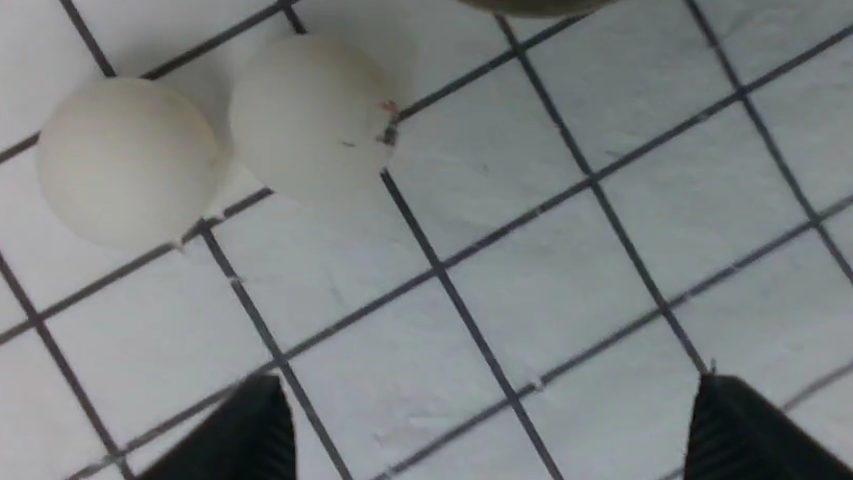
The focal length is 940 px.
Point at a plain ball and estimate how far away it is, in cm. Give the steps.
Location: (129, 161)
Edges: (64, 100), (190, 226)
Span in pixels = sqrt((190 - 64)**2 + (226 - 100)**2) = 178 px
Real span ~ 4.5 cm
Distance from the camera = focal length * real span / span in pixels = 940 * 4.5 / 178 = 23.8 cm
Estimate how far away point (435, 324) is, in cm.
26.6
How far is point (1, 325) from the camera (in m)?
0.255
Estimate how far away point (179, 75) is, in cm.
25.9
